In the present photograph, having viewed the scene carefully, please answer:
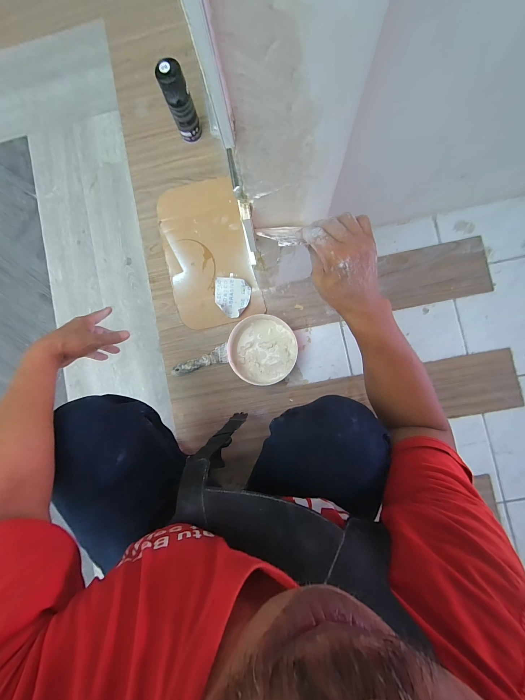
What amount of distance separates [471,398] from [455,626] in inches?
25.32

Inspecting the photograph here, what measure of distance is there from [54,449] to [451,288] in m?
0.886

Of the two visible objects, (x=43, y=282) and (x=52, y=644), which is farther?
(x=43, y=282)

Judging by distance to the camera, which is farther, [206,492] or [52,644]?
[206,492]

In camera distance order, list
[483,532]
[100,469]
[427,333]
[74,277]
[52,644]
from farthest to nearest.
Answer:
[74,277] > [427,333] > [100,469] > [483,532] > [52,644]

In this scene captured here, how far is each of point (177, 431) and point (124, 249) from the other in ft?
1.801

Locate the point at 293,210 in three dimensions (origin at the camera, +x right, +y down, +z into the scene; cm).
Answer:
(4.4, -20.2, 37.5)

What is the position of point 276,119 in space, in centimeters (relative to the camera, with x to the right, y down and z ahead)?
(1.3, -20.4, 23.0)

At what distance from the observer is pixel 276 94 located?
208 millimetres

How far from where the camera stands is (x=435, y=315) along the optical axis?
0.684 metres

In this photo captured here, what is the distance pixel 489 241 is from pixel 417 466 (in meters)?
0.679

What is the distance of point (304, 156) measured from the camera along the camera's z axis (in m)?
0.279

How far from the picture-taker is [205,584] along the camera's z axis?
20.4 centimetres

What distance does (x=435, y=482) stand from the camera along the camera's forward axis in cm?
29.1

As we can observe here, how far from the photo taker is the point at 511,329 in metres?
0.656

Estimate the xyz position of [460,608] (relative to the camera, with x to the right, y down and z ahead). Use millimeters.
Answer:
(144, 189, 190)

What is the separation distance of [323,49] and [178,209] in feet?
2.124

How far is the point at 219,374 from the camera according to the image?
28.53 inches

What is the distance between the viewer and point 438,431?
1.213ft

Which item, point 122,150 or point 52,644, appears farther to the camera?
point 122,150

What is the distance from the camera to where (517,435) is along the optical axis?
0.648 meters

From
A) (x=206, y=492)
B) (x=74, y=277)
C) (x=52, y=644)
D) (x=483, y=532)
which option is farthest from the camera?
(x=74, y=277)

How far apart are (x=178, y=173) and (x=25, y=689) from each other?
3.077 ft
